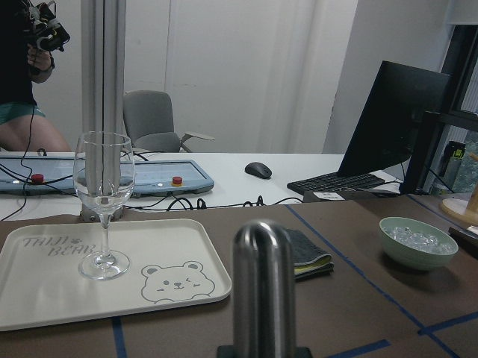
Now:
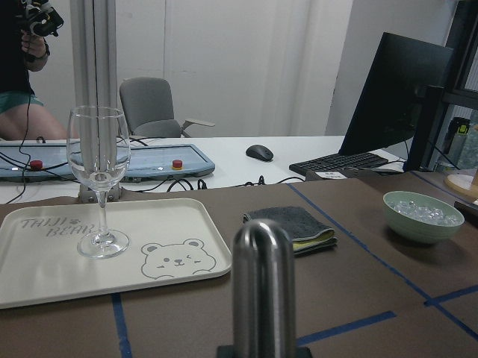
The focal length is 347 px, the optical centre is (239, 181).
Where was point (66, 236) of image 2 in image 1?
[68, 256]
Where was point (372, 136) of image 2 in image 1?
[369, 159]
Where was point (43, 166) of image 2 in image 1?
[44, 180]
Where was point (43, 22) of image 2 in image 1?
[50, 36]
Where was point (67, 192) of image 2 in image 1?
[68, 208]
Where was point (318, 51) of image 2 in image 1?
[318, 69]
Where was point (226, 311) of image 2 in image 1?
[224, 337]
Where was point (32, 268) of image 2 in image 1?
[34, 289]
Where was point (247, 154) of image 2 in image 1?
[246, 171]
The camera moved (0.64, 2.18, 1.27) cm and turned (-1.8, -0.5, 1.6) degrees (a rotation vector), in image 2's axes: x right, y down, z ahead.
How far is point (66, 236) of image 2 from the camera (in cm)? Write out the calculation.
Same point in image 1: (68, 256)
Lens distortion: small
Without the rotation = (68, 256) rotated by (1.8, 0.5, -1.6) degrees = (75, 249)
Disparity in y = 249 - 236 = 13 px
Pixels from centre = 249 - 181 = 68 px
Depth = (focal length · move down - pixels from centre · move ahead) / disparity = (347 · 2.18 - 68 · 1.27) / 13 = (756.46 - 86.36) / 13 = 670.1 / 13 = 51.5 cm
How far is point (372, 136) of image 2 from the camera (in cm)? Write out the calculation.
Same point in image 1: (369, 159)
Lens distortion: small
Without the rotation = (369, 159) rotated by (1.8, 0.5, -1.6) degrees = (372, 144)
Disparity in y = 144 - 136 = 8 px, too small to triangulate
Estimated depth ≈ 95.7 cm
